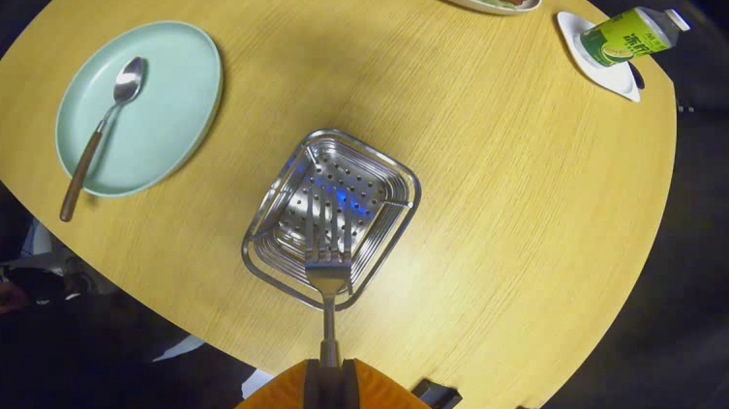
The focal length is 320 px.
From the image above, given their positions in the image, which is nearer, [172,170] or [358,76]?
[172,170]

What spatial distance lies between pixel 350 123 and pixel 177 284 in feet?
0.794

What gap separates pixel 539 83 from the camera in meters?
0.293

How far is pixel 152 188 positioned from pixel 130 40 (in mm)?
201

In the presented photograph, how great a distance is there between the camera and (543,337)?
11.19 inches

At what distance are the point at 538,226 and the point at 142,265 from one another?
404mm

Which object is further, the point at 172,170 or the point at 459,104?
the point at 459,104

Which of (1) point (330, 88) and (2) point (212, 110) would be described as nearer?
(2) point (212, 110)

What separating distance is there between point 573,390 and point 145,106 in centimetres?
64.2

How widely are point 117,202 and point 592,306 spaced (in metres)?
0.553

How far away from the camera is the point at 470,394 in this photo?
278 millimetres

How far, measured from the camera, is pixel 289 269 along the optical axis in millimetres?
244

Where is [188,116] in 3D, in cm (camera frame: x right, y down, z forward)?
(-16.1, -10.1, 25.6)

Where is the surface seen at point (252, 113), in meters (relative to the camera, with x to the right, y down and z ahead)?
(-0.101, -0.099, 0.271)

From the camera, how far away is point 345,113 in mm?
278

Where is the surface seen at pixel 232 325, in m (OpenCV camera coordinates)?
(-0.125, 0.131, 0.264)

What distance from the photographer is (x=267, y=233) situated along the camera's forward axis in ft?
0.794

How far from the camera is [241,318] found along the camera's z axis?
0.265 m

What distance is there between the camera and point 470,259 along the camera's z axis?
281mm

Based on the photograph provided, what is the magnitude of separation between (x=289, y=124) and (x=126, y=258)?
231 millimetres

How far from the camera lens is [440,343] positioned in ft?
0.909
